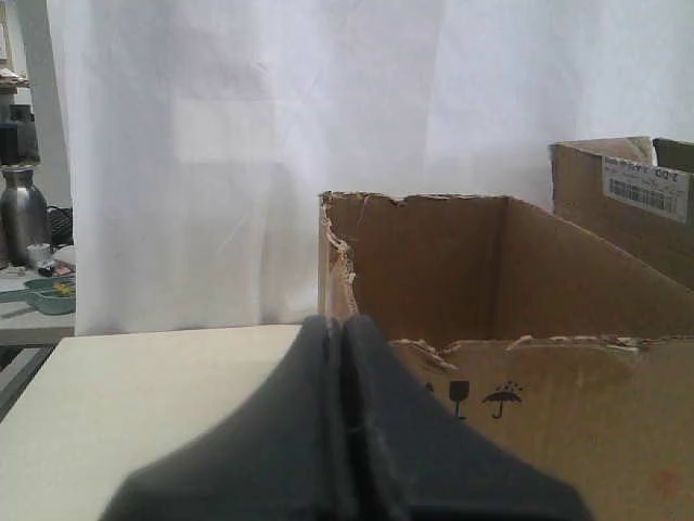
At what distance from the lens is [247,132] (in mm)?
649

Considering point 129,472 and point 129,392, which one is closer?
point 129,472

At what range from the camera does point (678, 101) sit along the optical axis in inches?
27.46

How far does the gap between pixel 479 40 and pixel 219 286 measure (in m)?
0.45

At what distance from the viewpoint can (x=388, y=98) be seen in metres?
0.66

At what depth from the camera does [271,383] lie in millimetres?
83

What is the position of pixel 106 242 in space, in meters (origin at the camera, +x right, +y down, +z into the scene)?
(-0.299, 0.008, 0.673)

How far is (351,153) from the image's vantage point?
67.1cm

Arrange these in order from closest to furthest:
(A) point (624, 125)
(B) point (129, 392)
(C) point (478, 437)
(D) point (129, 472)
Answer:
(C) point (478, 437) → (D) point (129, 472) → (B) point (129, 392) → (A) point (624, 125)

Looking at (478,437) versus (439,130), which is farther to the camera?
(439,130)

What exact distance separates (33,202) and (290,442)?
1238mm

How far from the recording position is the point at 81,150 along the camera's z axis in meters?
0.63

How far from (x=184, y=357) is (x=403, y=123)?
0.39m

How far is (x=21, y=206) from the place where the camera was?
3.602 feet

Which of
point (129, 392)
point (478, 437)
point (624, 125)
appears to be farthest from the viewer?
point (624, 125)

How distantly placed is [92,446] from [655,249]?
56.9 centimetres

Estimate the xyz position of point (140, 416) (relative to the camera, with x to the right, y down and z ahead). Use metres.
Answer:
(-0.203, 0.178, 0.533)

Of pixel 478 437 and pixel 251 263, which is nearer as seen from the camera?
pixel 478 437

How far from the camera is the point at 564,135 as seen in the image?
69.5 centimetres

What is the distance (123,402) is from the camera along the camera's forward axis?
0.56m

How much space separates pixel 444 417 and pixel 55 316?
2.907ft

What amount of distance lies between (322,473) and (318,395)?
2.4 cm

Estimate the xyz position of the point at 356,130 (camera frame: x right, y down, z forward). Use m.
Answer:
(0.014, -0.131, 0.664)
